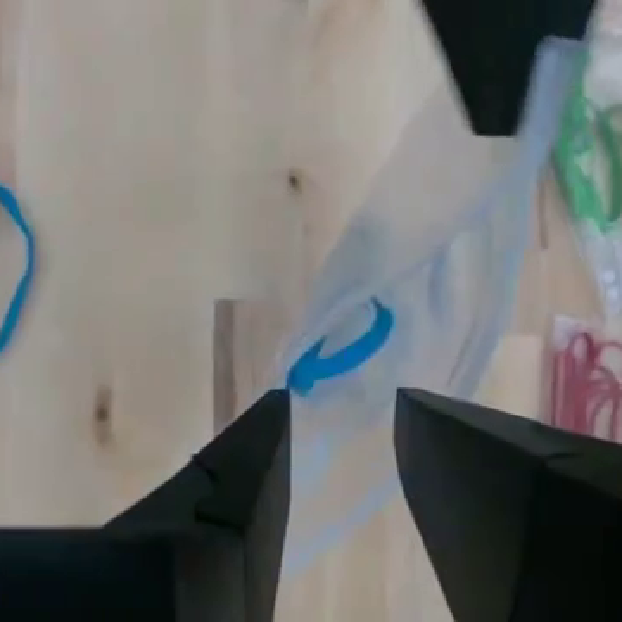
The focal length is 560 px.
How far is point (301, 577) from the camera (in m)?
0.273
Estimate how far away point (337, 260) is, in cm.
28.0
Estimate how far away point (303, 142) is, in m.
0.278
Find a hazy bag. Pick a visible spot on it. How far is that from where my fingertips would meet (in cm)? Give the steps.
Where the fingertips would meet: pixel (341, 410), depth ≈ 10.9 cm
Hazy bag: pixel (406, 313), depth ≈ 28.7 cm
Forward = object depth − fingertip depth = 28.7 − 10.9 = 17.8 cm
Right of the fingertips ≈ 5.1 cm
Down from the fingertips ≈ -1.9 cm
Straight-line distance = √(forward² + right² + down²) = √(17.8² + 5.1² + (-1.9)²) = 18.6 cm
